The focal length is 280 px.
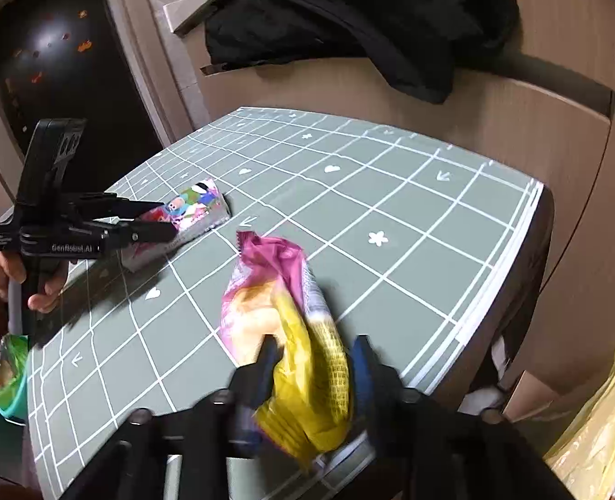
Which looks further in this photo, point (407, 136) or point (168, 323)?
point (407, 136)

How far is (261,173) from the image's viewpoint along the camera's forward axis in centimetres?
29.8

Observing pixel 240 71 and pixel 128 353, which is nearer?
pixel 128 353

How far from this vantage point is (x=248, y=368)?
95mm

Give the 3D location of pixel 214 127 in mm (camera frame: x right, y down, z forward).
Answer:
(-183, -243, 496)

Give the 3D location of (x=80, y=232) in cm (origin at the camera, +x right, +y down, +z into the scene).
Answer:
(-15.9, -1.6, 14.9)

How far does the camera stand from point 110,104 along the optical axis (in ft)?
4.806

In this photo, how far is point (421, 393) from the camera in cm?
7.7

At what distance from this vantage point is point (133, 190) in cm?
38.3

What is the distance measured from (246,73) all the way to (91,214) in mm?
452

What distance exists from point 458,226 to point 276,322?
147 mm

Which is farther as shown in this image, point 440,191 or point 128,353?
point 440,191

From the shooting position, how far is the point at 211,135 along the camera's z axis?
46.1 cm

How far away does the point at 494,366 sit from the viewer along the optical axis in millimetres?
327

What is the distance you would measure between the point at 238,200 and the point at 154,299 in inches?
4.88

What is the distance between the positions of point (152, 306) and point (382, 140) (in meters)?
0.282

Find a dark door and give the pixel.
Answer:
(57, 62)

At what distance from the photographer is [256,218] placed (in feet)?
0.779
